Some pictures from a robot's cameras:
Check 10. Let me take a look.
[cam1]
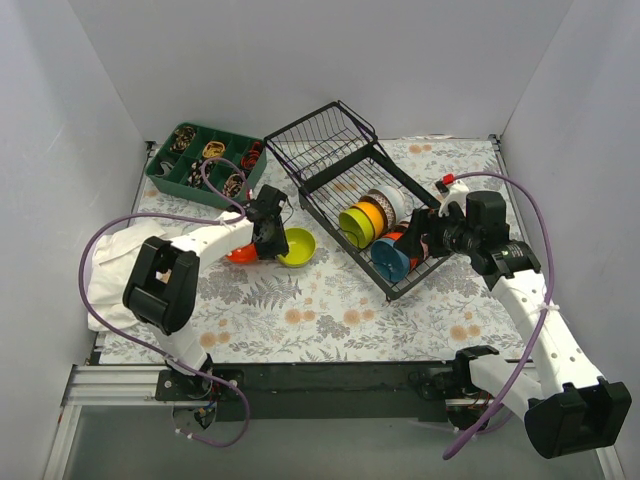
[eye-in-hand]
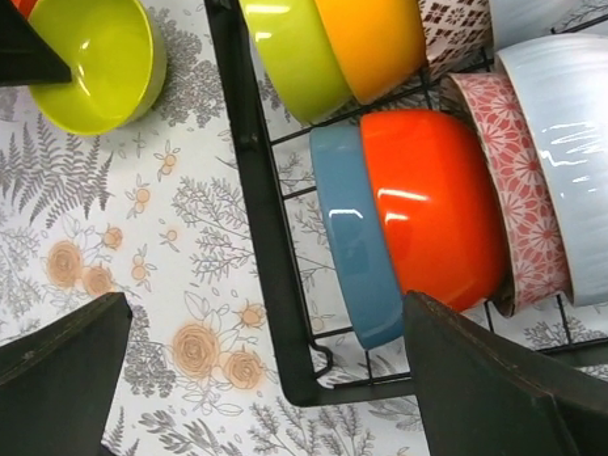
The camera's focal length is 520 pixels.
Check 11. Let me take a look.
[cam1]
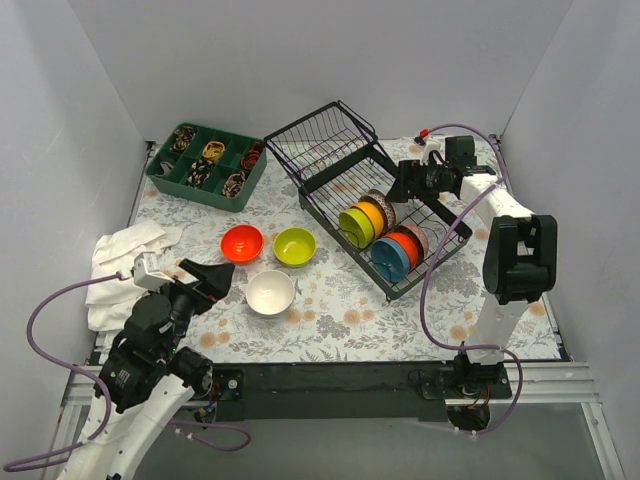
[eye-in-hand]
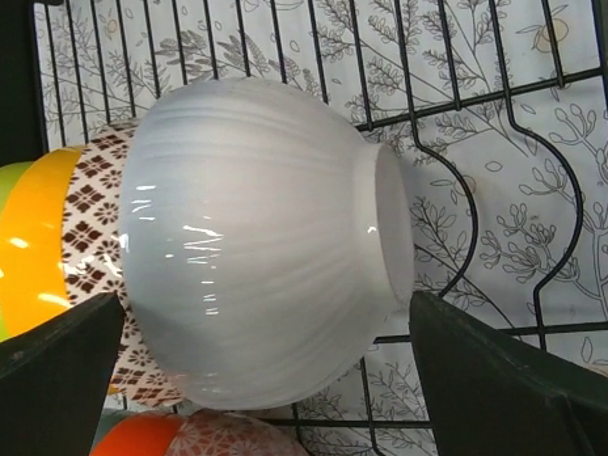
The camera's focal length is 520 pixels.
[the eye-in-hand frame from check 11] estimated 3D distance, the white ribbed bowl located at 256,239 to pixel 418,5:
153 mm
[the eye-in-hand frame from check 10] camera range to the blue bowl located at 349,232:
215 mm
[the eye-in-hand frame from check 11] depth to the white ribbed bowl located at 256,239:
135 mm
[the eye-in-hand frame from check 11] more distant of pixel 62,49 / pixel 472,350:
pixel 62,49
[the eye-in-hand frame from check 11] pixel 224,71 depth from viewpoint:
271 mm
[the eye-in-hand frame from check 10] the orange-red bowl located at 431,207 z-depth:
211 mm
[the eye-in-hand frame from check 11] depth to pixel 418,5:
231 mm
